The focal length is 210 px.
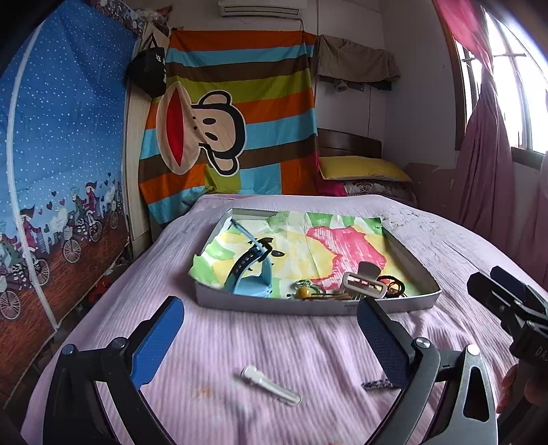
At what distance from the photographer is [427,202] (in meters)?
1.137

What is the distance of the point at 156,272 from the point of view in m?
0.254

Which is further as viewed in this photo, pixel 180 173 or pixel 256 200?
pixel 180 173

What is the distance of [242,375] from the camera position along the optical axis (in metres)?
0.158

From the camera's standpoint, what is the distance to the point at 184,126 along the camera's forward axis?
3.876ft

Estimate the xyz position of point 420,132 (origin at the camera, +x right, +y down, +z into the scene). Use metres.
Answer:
(1.126, -0.801, 1.137)

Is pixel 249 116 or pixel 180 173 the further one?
pixel 249 116

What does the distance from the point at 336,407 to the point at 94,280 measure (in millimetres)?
1023

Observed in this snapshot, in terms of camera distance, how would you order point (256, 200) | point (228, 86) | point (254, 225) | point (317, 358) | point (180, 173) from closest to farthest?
point (317, 358) < point (254, 225) < point (256, 200) < point (180, 173) < point (228, 86)

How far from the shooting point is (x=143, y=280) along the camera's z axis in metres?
0.238

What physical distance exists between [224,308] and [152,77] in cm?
130.0

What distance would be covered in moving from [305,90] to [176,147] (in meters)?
1.053

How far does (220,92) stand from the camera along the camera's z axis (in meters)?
1.299

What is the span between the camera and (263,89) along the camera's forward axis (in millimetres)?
1358

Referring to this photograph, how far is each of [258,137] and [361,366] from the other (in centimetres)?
153.6

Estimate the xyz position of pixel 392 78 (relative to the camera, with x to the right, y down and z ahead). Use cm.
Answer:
(109.5, -144.0, 124.3)

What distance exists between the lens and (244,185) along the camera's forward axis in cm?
141.9
